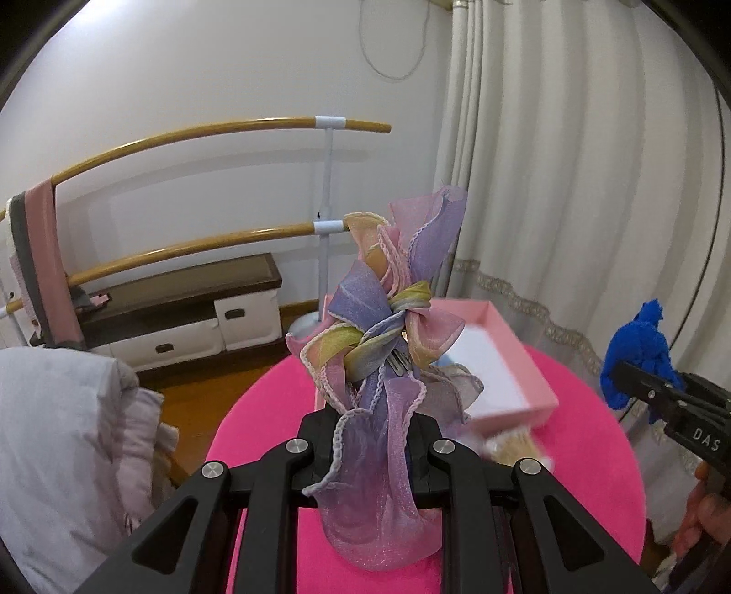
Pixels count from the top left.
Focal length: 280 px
The spot at (495,95) and the pink box at (512,366) are 1618 mm apart.
distance from the round pink table at (589,456) to the spot at (389,158) is roughly 1903 mm
Seen from the camera, the low cabinet at (182,314) lies at a depth of 1259 mm.
The round pink table at (589,456) sits 316 mm from the camera.
Going straight from the low cabinet at (182,314) to the wooden double rail at (205,132) covers 905 mm.
The camera's distance to the spot at (570,466) comes out to 306 mm.
The estimated depth of the pink box at (512,366) from the camera is 455 mm.
